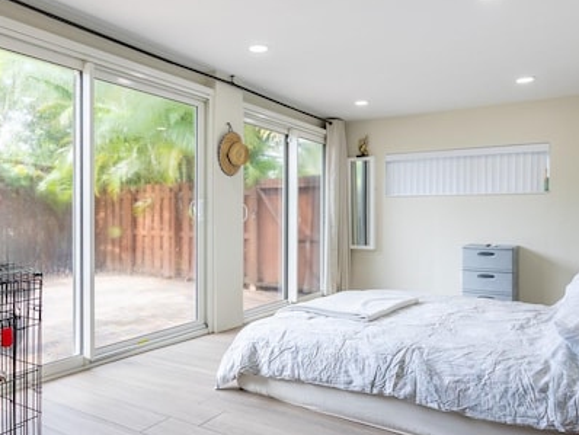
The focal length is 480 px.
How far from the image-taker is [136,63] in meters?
3.52

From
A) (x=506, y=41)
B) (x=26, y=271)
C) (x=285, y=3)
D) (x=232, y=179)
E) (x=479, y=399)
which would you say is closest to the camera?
(x=26, y=271)

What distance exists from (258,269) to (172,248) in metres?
1.43

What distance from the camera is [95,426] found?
2.35 meters

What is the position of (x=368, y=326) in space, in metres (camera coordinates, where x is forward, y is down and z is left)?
(2.75, 0.62, -0.45)

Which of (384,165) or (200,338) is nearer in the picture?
(200,338)

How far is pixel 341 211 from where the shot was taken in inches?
243

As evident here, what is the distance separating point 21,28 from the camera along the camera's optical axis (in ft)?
9.03

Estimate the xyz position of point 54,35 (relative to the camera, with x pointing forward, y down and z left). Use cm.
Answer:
(294, -113, 146)

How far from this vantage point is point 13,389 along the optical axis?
1.73 m

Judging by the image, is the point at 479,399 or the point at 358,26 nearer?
the point at 479,399

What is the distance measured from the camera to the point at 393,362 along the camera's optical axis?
2.41m

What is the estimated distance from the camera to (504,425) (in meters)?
2.15

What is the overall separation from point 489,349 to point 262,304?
10.3 feet

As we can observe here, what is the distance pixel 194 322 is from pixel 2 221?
1890 mm

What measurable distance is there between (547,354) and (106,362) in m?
2.74

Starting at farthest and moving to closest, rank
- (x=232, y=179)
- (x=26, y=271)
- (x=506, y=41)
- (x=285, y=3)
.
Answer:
1. (x=232, y=179)
2. (x=506, y=41)
3. (x=285, y=3)
4. (x=26, y=271)

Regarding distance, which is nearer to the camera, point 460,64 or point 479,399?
point 479,399

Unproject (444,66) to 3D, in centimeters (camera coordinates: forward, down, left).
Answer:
(407, -125, -127)

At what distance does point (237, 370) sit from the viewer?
9.21 feet

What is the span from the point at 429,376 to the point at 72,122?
270 centimetres

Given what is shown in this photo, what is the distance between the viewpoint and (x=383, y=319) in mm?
2943

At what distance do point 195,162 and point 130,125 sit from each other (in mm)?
701
